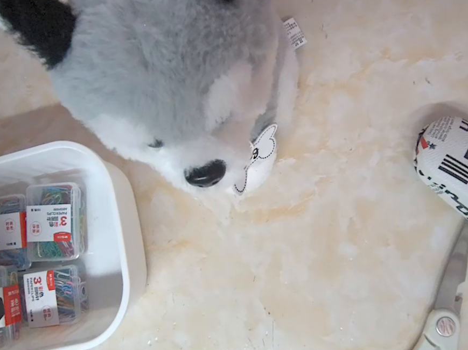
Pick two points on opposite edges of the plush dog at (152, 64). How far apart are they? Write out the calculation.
Actual span ≈ 10.3 cm
Opposite edges: (61, 101), (277, 15)
Span in pixels = √((277 − 61)² + (101 − 15)²) = 232 px
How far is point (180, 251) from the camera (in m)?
0.36
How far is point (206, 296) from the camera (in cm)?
35.0
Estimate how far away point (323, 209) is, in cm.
33.8
